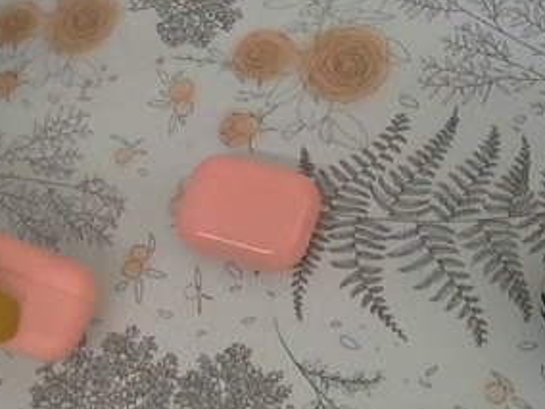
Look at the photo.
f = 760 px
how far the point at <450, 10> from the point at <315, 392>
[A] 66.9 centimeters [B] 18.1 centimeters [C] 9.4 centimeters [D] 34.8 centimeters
B
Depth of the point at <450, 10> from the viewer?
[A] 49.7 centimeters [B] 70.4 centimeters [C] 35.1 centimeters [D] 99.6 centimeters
C
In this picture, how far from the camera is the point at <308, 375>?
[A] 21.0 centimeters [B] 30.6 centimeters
B
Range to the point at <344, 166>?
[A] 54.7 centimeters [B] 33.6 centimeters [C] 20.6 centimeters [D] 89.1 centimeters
B
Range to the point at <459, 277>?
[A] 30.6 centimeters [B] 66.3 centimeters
A
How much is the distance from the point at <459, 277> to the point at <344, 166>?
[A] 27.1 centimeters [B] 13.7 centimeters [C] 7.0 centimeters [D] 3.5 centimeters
C
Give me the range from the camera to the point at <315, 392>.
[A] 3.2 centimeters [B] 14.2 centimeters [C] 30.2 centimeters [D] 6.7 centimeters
C
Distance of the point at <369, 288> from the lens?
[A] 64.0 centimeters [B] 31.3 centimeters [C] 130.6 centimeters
B
